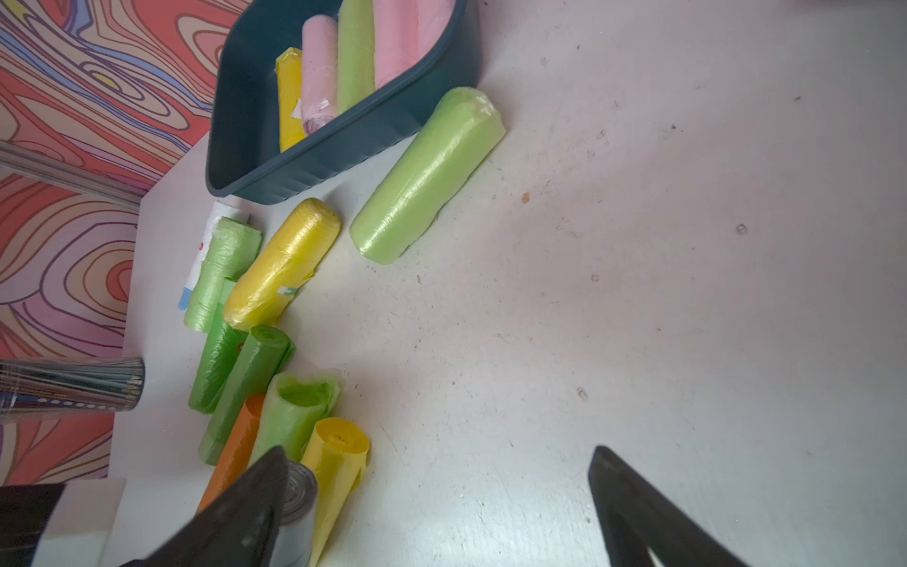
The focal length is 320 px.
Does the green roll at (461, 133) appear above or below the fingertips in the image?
above
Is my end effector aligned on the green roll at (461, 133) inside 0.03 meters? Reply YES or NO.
NO
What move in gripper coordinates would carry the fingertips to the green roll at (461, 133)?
right: 0.015 meters, up: 0.075 meters and forward: 0.203 meters
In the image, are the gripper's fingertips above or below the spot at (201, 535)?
above
